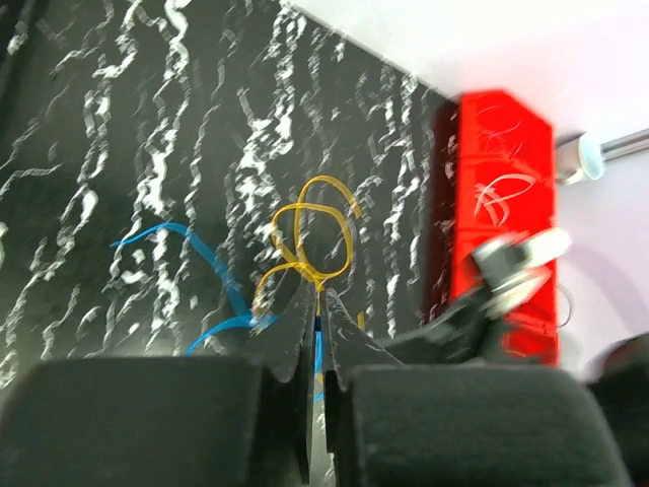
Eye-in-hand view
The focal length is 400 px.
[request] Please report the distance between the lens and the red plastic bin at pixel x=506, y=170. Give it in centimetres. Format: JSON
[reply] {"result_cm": 61.4}
